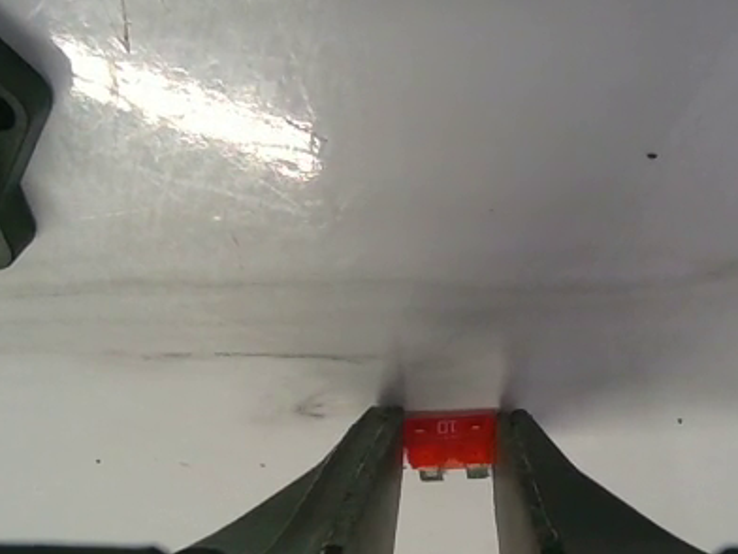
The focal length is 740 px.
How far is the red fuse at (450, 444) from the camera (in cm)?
14.8
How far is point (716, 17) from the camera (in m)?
0.100
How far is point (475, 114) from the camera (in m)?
0.109
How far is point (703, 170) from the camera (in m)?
0.115
